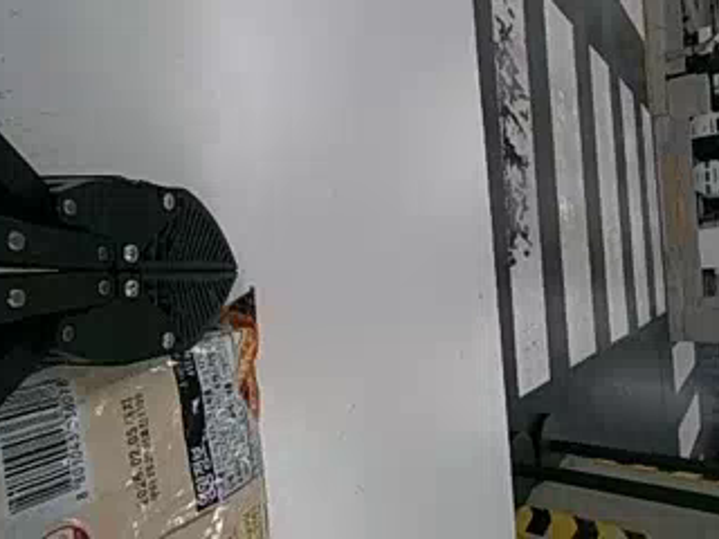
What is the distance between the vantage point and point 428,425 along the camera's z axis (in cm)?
36.7

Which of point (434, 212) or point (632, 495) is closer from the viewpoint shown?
point (434, 212)

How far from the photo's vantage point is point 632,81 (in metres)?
4.680

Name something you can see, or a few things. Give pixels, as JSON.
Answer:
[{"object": "bag", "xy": [122, 450]}]

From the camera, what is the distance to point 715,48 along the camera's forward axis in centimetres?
683.6

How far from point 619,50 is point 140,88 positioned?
5139 millimetres

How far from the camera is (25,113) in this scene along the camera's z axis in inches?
7.35

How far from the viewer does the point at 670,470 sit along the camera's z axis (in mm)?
2122

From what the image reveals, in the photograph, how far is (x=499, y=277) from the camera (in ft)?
7.136

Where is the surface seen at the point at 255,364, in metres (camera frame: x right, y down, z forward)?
(-0.054, 0.049, 0.256)

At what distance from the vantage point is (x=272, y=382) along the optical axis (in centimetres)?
26.3

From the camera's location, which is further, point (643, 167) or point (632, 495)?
point (643, 167)

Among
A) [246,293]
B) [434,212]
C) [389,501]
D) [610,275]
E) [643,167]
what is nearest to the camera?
[246,293]

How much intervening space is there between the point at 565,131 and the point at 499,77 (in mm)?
923

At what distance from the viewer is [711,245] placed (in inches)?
274.39

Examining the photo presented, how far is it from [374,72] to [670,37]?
7.358 meters

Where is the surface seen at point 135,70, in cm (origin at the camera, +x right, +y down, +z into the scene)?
(-9.9, -8.9, 22.0)

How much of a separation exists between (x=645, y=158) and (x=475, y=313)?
5445 mm
